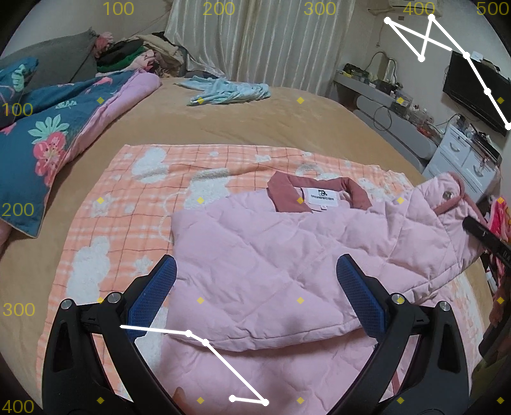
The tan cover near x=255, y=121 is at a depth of 27.5 inches.
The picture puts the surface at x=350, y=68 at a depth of 81.0 inches.
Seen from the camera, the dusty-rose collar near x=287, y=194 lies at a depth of 14.3 inches.
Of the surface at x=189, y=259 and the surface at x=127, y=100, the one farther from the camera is the surface at x=127, y=100.
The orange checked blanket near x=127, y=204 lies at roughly 13.0 inches from the camera.
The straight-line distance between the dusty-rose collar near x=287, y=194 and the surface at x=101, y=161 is 19.5 inches.
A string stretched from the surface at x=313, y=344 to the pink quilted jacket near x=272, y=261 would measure 4.8 inches.
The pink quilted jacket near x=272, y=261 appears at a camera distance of 8.8 inches.
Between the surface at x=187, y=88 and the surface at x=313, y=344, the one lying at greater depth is the surface at x=187, y=88.
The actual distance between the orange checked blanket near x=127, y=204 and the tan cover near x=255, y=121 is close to 21.4 inches.
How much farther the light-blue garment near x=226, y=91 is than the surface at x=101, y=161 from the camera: 17.6 inches.
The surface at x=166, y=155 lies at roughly 17.8 inches from the camera.
